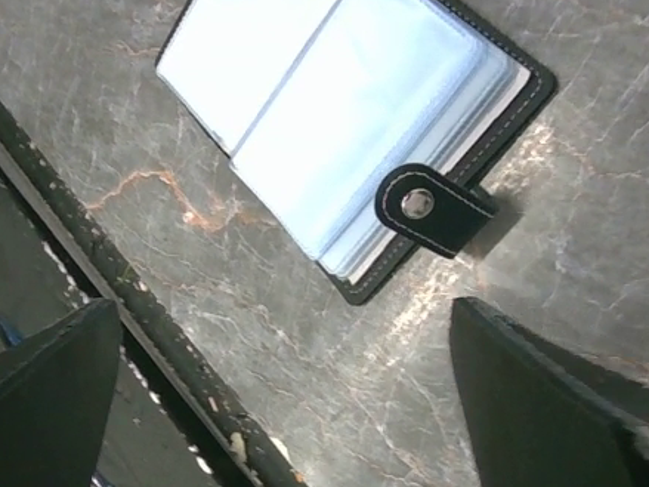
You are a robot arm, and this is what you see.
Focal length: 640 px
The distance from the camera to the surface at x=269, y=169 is 9.8in.
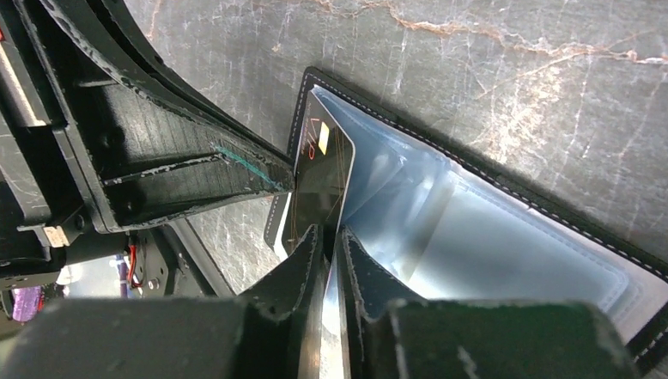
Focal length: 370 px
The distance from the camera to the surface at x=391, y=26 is 5.6in.
